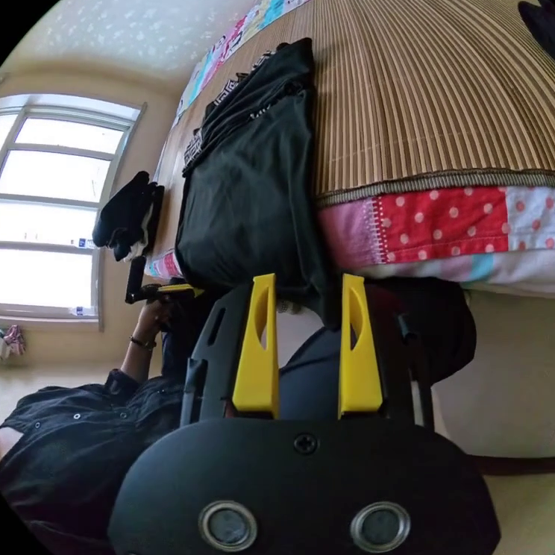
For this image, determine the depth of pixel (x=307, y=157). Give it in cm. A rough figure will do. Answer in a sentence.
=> Pixel (x=307, y=157) lies at roughly 21 cm from the camera.
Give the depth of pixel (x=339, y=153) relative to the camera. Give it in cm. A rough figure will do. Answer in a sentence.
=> From where the picture was taken, pixel (x=339, y=153) is about 19 cm away.
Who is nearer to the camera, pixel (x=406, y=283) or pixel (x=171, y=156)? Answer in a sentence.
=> Comparing pixel (x=406, y=283) and pixel (x=171, y=156), the smaller distance from the camera belongs to pixel (x=406, y=283).
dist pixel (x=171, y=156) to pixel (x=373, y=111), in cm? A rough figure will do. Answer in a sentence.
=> Going straight from pixel (x=171, y=156) to pixel (x=373, y=111) covers 102 cm.
